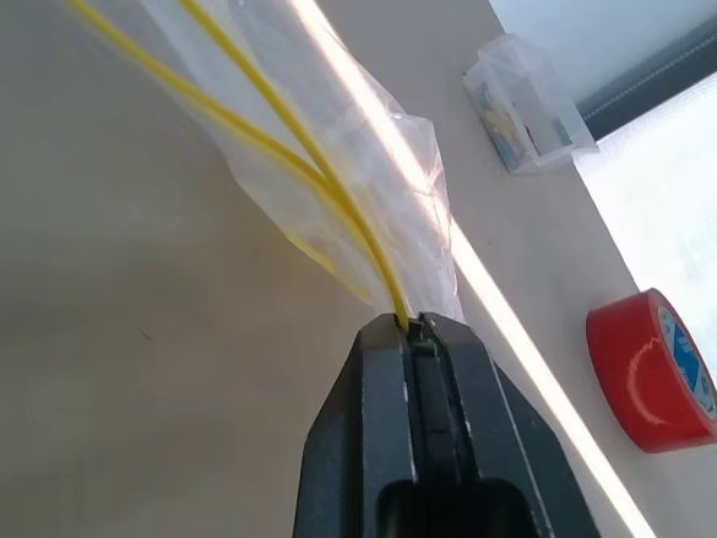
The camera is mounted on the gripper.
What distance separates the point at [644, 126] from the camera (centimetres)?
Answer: 70.7
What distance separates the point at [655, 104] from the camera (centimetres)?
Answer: 69.8
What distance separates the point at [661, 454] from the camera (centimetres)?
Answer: 36.4
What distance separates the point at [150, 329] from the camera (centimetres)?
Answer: 11.5
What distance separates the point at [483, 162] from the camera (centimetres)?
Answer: 34.7
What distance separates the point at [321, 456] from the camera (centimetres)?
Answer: 6.2
